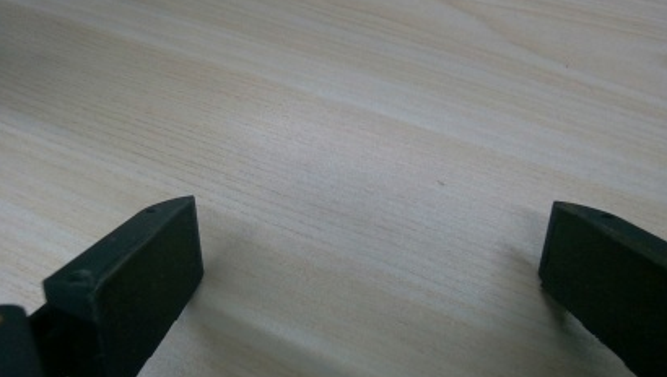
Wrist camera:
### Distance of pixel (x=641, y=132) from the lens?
About 6.1 inches.

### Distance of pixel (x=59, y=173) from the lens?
About 6.0 inches.

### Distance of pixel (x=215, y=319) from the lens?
About 4.3 inches.

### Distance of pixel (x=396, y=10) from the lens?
About 7.8 inches.

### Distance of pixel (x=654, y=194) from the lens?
About 5.5 inches.

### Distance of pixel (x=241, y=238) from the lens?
About 5.4 inches.

